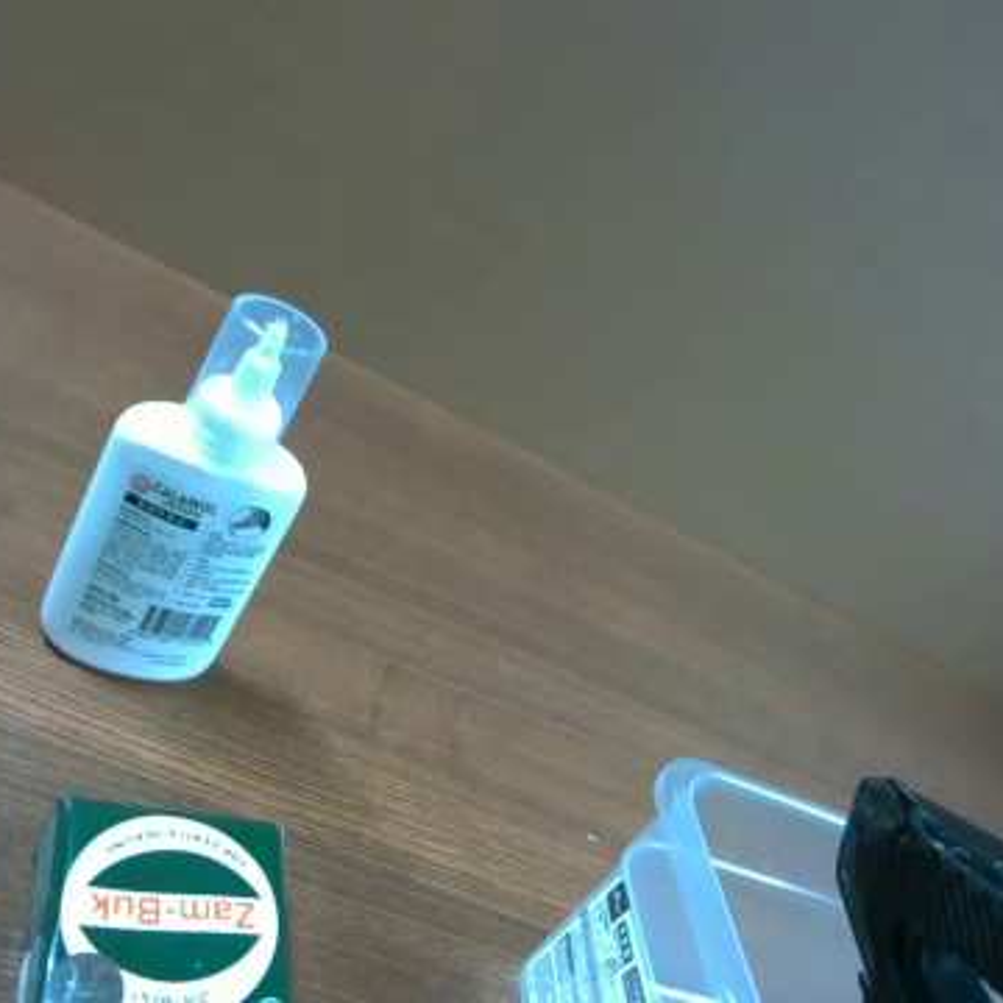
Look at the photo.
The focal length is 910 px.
If I poke the green Zam-Buk box at (160,881) on its right side, will it slide toward the centre of the photo? -> No
If the left and right halves of the photo were swapped, would the label at (190,544) end up in the right half? -> Yes
